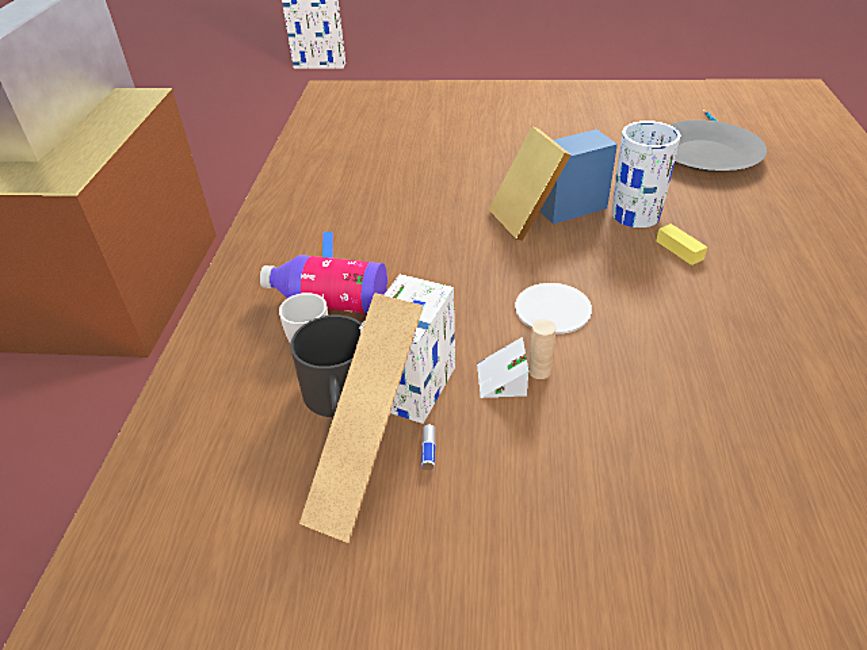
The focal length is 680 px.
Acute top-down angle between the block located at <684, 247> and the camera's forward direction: 28°
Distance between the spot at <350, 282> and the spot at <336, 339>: 3.6 in
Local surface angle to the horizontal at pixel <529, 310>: 0°
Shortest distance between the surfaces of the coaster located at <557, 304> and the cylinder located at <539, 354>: 2.2 in
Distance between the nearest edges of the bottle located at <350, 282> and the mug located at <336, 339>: 2.9 in
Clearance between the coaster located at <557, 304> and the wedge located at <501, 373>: 2.4 in
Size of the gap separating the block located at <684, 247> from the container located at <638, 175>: 1.3 in
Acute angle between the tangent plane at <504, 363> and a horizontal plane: 38°
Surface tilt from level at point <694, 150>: 0°
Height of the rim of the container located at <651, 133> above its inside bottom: 5.2 in
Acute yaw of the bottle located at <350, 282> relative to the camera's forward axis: 76°
